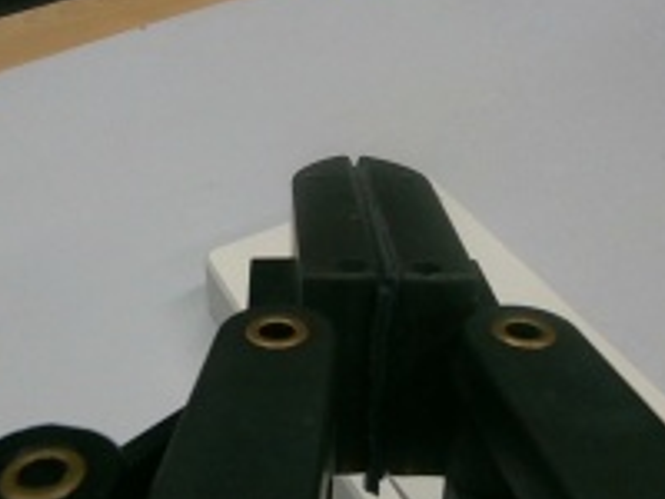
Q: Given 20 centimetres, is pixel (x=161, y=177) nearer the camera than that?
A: no
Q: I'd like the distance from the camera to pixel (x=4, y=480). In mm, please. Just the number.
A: 59
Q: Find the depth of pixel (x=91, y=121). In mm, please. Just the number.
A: 323
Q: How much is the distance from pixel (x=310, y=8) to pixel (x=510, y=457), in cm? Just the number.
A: 37.8
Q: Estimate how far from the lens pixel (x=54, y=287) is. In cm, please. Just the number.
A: 24.7
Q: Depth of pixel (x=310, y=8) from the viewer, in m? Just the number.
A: 0.410
